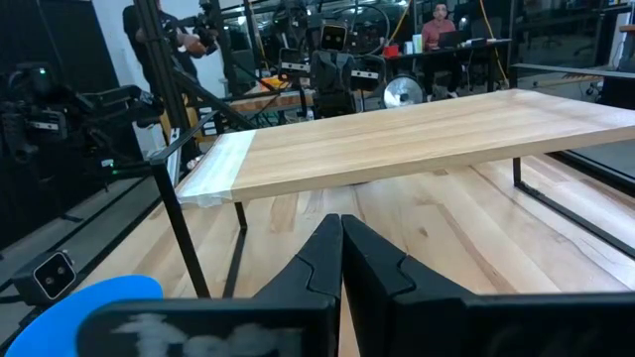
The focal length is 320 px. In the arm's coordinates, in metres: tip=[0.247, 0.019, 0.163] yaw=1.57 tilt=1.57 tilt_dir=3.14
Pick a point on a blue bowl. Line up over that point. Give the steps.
Blue bowl: pixel (47, 337)
Spot straight below the gripper: below the image
Error right in the image: about -0.283 m
Error up in the image: about 0.125 m
Image right, in the arm's axes = (cos(yaw), sin(yaw)) = (cos(1.57), sin(1.57)) = (0.001, 1.000)
Image up, in the arm's axes = (-sin(yaw), cos(yaw)) = (-1.000, 0.001)
Move = error right * image right + error up * image up = -0.283 * (0.001, 1.000) + 0.125 * (-1.000, 0.001) = (-0.125, -0.283) m
Target = tip + move = (0.247, 0.019) + (-0.125, -0.283) = (0.122, -0.264) m
Length of the move = sqrt((-0.125)^2 + (-0.283)^2) = 0.309 m
Lined up before the move (within 0.02 m)? 0.309 >= 0.02, so no
